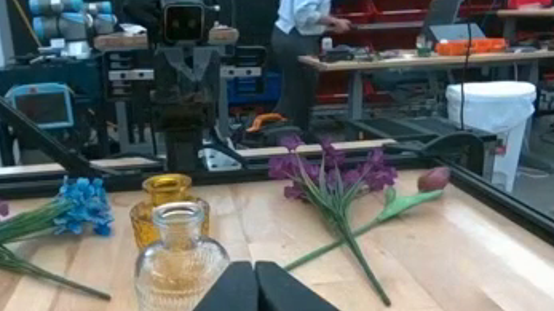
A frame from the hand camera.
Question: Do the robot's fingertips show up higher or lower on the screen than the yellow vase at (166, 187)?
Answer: Lower.

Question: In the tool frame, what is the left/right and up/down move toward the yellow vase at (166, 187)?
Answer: Left 4.7 cm and down 9.9 cm.

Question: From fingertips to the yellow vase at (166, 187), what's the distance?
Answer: 34.7 cm.

